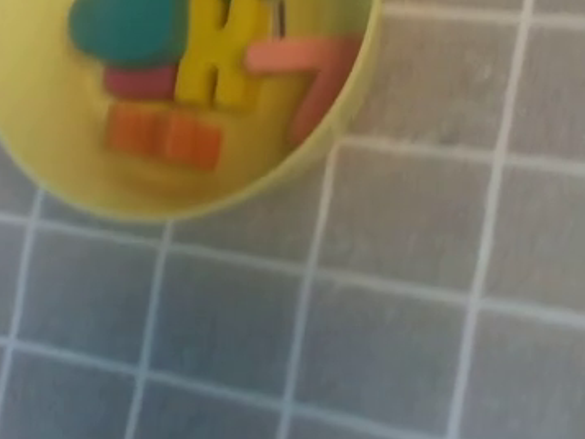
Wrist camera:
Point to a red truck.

Can't see any red truck.

